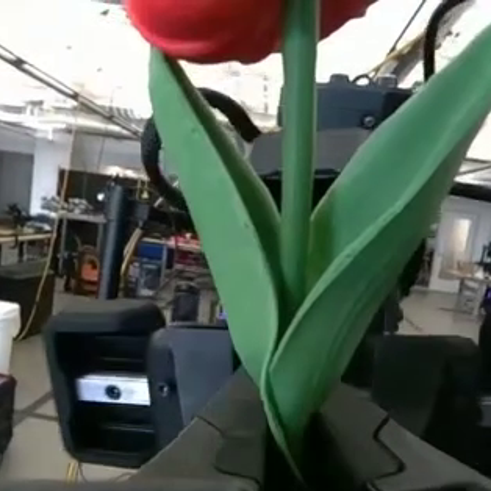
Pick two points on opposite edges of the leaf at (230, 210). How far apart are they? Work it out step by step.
True span ≈ 1.4 cm
Opposite edges: (195, 223), (269, 197)
Apparent span = √((269 - 195)² + (223 - 197)²) = 78 px
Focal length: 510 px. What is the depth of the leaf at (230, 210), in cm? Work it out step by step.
Distance from the camera = focal length × true span / apparent span = 510 × 1.4 / 78 = 9.2 cm
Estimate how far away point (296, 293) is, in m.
0.084
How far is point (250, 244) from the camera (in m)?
0.085
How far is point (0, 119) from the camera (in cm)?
486.8
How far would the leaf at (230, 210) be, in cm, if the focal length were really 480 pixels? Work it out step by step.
Distance from the camera = focal length × true span / apparent span = 480 × 1.4 / 78 = 8.6 cm
